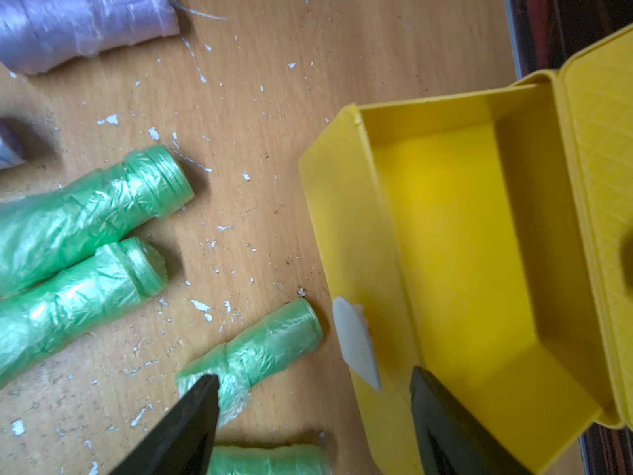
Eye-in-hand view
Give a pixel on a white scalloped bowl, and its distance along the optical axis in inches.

Not visible

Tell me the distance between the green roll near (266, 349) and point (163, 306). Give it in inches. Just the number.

3.1

